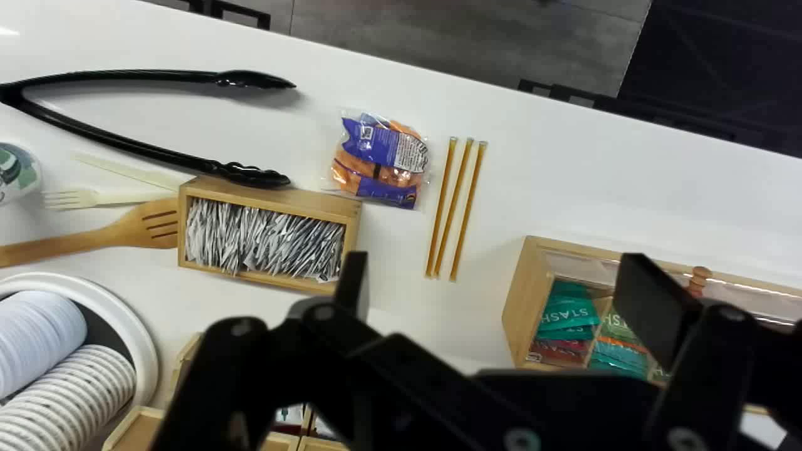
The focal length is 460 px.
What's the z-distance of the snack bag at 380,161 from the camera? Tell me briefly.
Roughly 46.4 centimeters from the viewpoint.
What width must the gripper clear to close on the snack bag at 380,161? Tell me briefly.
Around 9.6 centimeters, I'd say.
